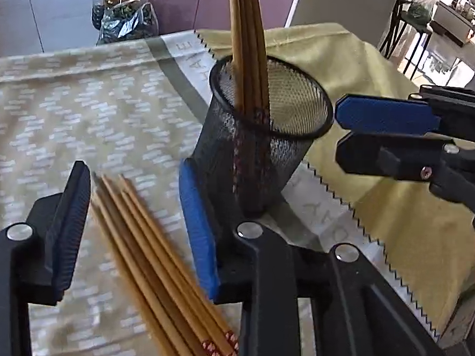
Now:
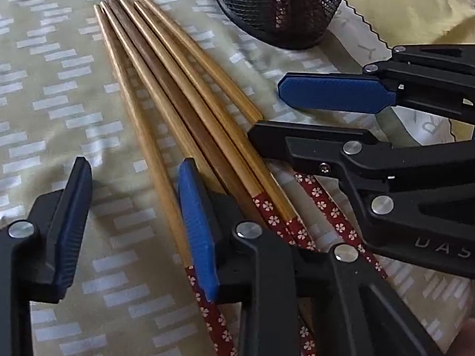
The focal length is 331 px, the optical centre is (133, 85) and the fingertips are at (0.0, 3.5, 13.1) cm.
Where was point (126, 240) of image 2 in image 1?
out of view
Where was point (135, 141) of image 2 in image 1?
[122, 305]
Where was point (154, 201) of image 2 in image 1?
[135, 343]
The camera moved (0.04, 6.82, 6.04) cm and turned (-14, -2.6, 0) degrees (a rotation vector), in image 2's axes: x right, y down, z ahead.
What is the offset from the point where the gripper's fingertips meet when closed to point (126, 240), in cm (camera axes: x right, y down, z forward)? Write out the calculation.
Match in image 1: out of view, so can't triangulate
Estimated depth ≈ 11.3 cm
Right of the camera ≈ -0.3 cm
Down from the camera ≈ 5.8 cm
From the fingertips = (right, down, depth) - fingertips = (-0.3, 5.8, 11.3) - (0.0, 3.5, 13.1) = (-0.3, 2.3, -1.8) cm
If I closed now, would that point be between the fingertips? maybe
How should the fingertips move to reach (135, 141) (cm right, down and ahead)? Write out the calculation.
Match in image 1: (122, 305)
Lens distortion: too large to triangulate
Estimated depth ≈ 14.0 cm
Right of the camera = (x - centre x) · depth / focal length = (135 - 133) · 14.0 / 331 = 0.1 cm
Down from the camera = (y - centre y) · depth / focal length = (141 - 85) · 14.0 / 331 = 2.4 cm
From the fingertips = (right, down, depth) - fingertips = (0.1, 2.4, 14.0) - (0.0, 3.5, 13.1) = (0.1, -1.1, 0.9) cm
If I closed now, would that point be between the fingertips? maybe
